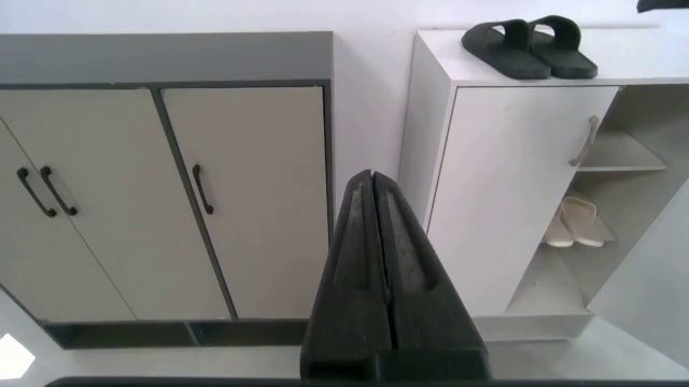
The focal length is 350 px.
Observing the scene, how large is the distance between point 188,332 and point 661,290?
43.42 inches

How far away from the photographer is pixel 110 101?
1.716 ft

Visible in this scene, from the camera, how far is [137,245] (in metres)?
0.718

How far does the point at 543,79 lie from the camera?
509 millimetres

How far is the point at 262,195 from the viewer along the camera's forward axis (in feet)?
2.072

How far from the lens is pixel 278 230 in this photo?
688 mm

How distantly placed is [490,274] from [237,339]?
0.665m

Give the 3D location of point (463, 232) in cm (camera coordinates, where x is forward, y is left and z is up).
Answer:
(70.2, -23.8, -6.9)

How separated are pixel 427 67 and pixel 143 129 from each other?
0.479 meters

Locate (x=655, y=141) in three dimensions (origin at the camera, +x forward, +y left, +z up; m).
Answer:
(0.710, -0.622, 0.111)

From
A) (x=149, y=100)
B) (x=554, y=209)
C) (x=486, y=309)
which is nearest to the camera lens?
(x=149, y=100)

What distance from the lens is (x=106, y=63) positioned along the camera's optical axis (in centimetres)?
56.8

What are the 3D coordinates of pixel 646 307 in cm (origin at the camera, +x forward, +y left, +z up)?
(79.6, -67.9, -24.7)

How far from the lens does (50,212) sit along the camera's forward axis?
651mm

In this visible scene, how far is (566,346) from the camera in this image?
0.989 m

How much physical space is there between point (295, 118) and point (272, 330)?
634 mm

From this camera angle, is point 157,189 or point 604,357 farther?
point 604,357

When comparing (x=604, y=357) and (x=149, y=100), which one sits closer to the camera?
(x=149, y=100)

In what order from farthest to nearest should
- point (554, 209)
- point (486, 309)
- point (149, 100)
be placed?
point (486, 309) > point (554, 209) > point (149, 100)

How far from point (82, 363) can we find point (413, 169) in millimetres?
996

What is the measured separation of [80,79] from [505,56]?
0.628 metres

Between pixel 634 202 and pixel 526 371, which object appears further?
pixel 526 371

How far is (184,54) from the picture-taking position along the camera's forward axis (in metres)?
0.602
